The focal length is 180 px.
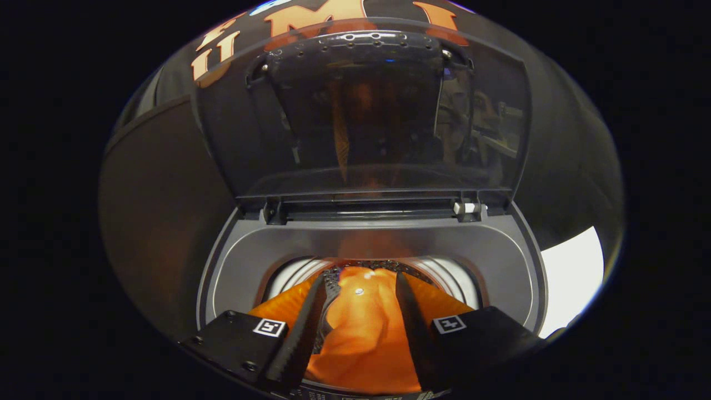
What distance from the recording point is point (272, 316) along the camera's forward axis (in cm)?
6.9

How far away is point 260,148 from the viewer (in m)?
0.184

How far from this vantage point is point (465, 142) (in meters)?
0.160

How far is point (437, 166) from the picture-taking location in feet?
0.606

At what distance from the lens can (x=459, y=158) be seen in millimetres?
174

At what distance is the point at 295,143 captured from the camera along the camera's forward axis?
0.180 metres

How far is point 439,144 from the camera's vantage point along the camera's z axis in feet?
0.549

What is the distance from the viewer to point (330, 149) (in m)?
0.184

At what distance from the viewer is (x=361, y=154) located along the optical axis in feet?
0.609
